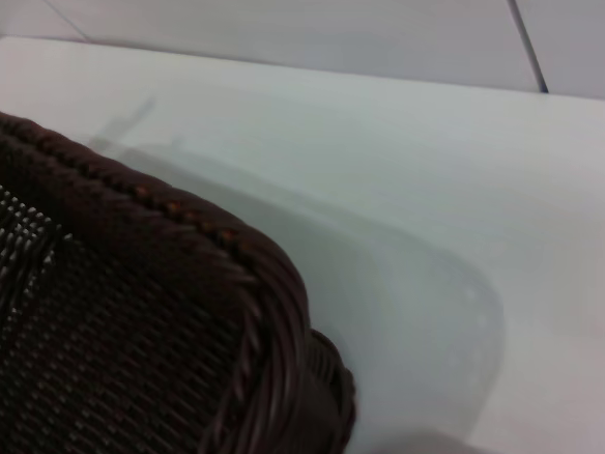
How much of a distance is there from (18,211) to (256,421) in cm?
26.3

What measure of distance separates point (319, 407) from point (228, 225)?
0.234 ft

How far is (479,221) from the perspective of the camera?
26.6 cm

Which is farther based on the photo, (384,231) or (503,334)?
(384,231)

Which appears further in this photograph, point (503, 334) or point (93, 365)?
point (93, 365)

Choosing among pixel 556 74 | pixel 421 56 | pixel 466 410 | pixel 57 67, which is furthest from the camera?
pixel 57 67

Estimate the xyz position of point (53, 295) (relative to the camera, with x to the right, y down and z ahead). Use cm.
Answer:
(-14.0, 3.9, 35.8)

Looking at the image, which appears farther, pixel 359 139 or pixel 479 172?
pixel 359 139

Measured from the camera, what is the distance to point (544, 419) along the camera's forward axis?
0.709 feet

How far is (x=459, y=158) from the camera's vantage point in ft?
0.941

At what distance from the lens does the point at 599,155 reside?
0.828 feet

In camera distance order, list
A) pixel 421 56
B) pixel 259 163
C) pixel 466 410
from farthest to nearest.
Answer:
pixel 259 163
pixel 421 56
pixel 466 410

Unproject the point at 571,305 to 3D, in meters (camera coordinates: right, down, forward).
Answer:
(0.099, 0.029, 0.230)

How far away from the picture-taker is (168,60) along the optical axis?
0.457 meters

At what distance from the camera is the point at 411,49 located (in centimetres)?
29.9

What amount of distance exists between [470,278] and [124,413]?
0.559ft

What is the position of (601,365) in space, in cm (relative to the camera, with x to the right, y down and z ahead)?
(10.3, 4.8, 21.5)

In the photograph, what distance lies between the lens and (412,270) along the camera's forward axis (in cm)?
27.1

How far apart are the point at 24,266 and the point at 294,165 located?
16.8cm

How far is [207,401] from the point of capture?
0.282 metres

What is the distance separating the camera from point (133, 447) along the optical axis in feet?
0.937

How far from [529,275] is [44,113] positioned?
41.7cm

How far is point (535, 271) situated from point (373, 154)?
104mm
